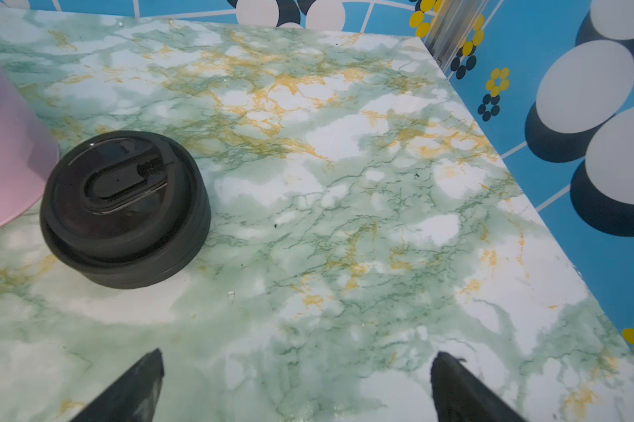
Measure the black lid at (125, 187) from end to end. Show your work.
Physical size ≈ 8.7 cm
Edges: (125, 131), (125, 287)
Size in the image = 287 - 131 = 156 px
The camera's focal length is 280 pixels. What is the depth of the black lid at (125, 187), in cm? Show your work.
Depth = focal length * physical size / size in the image = 280 * 8.7 / 156 = 15.6 cm
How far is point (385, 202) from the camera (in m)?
0.235
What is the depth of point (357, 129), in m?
0.279
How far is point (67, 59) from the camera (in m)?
0.262
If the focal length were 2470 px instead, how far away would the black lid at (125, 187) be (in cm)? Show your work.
Depth = focal length * physical size / size in the image = 2470 * 8.7 / 156 = 137.8 cm
